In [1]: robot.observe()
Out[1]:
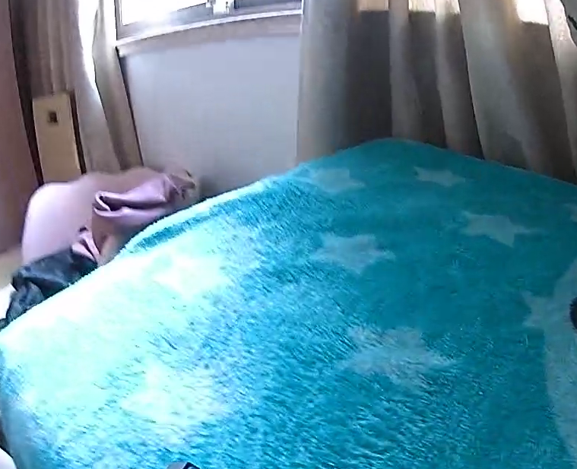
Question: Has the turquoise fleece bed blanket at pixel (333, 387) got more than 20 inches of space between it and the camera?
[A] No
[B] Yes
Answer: A

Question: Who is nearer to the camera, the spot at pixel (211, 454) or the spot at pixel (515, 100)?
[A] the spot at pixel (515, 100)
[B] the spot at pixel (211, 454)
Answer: B

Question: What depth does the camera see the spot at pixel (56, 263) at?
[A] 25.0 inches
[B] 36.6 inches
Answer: B

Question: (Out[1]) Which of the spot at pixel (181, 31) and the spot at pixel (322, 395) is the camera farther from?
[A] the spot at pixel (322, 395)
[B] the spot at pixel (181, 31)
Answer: B

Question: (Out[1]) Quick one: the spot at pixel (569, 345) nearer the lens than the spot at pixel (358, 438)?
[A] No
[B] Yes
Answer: A

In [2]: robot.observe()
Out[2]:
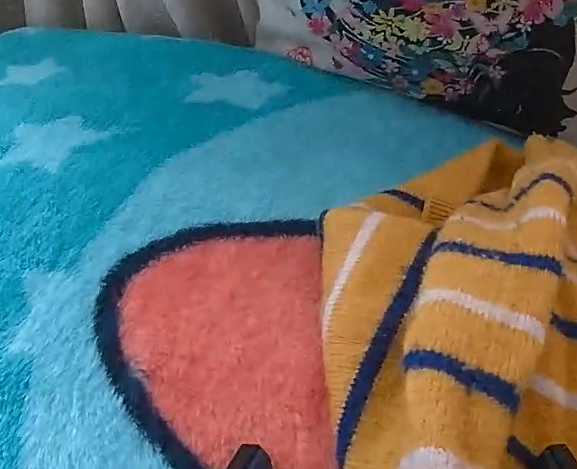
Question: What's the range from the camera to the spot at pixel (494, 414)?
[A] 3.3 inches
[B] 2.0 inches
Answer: A

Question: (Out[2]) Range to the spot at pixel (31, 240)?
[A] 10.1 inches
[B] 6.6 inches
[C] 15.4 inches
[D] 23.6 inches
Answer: B

